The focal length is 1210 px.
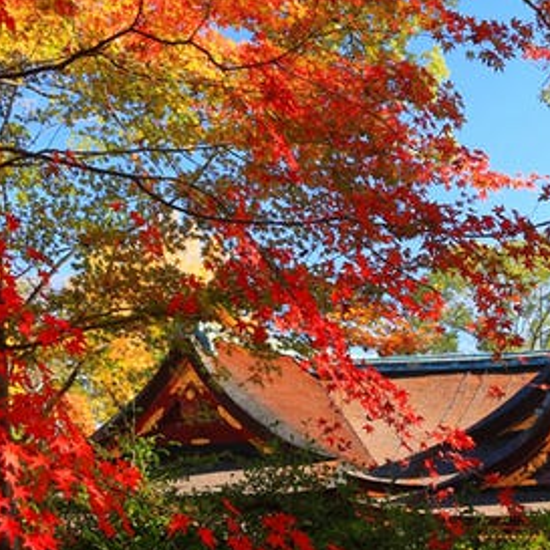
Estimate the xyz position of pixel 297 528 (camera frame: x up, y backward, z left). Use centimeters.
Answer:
(-154, -745, -14)

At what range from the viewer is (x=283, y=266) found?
6.44 meters

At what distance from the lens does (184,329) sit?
706cm

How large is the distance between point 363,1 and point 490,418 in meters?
8.52

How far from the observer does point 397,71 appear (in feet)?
26.2

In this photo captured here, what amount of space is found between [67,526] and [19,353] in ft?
7.07

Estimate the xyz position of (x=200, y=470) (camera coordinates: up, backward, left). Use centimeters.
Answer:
(-273, -1719, 104)

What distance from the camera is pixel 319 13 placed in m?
8.33

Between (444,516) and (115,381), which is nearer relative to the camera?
(444,516)

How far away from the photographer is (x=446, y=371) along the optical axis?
68.8 feet

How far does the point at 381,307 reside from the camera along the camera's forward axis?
704 cm

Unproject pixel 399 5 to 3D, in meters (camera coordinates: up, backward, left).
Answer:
(2.11, -9.37, -0.98)

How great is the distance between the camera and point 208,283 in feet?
22.6

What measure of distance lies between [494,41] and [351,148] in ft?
7.47

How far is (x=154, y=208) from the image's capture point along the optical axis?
7.42 metres

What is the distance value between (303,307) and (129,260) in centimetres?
141

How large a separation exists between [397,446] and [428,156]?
1104 centimetres

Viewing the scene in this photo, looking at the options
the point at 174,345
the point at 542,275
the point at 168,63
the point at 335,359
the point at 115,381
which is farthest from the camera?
the point at 542,275

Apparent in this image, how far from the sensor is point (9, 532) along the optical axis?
5051 millimetres

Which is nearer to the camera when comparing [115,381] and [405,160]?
[405,160]

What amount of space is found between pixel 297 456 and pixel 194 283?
200 centimetres

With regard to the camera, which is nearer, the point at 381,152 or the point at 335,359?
the point at 335,359

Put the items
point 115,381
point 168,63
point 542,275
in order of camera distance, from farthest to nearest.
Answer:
1. point 542,275
2. point 115,381
3. point 168,63
